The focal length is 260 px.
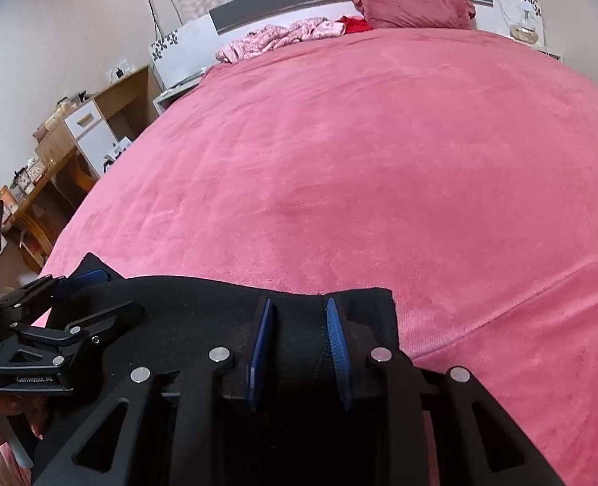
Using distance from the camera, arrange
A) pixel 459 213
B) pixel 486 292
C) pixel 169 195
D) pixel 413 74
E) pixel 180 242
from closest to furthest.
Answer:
pixel 486 292 < pixel 459 213 < pixel 180 242 < pixel 169 195 < pixel 413 74

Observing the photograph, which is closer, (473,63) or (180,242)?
(180,242)

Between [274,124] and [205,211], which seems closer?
[205,211]

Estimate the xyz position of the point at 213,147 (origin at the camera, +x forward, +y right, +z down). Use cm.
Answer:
(31.2, -11.0, -12.3)

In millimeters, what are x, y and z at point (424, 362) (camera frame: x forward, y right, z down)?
(106, 60, 57)

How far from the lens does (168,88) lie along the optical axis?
4.757 ft

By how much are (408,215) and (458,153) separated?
9.1 cm

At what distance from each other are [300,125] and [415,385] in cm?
28.6

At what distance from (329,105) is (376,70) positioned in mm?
185

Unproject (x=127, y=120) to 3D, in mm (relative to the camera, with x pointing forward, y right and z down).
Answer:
(1719, -1470, -1053)

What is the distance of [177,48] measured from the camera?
1.270 metres

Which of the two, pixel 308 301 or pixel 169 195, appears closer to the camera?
pixel 308 301

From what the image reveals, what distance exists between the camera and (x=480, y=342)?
10.1 cm

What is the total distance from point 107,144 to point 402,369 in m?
1.734

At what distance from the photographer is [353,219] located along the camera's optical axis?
169 millimetres

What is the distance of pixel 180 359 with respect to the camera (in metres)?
0.116

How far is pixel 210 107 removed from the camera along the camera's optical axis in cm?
46.9

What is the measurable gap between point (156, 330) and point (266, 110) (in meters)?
0.329

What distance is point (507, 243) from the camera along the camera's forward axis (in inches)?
4.92

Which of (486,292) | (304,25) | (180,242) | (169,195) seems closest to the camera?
(486,292)

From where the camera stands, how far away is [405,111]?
25.2 centimetres

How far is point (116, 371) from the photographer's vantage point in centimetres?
11.0
